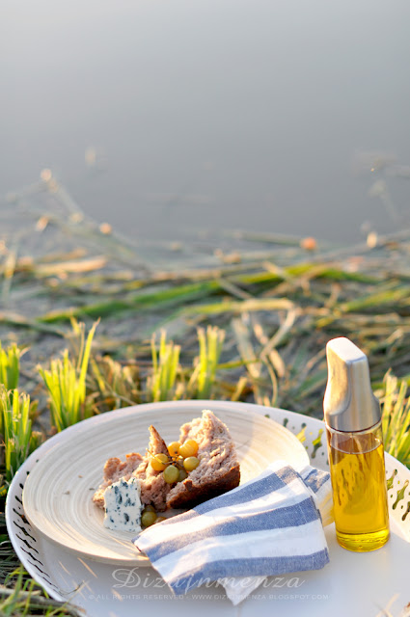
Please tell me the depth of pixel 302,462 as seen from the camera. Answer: 98.4 centimeters
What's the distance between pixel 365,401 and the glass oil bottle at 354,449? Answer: 4.9 centimeters
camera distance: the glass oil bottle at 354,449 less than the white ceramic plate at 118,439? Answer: yes
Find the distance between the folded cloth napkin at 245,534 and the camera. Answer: 89.7 centimeters
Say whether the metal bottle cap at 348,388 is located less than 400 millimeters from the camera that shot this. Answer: no
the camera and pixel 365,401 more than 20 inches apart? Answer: yes
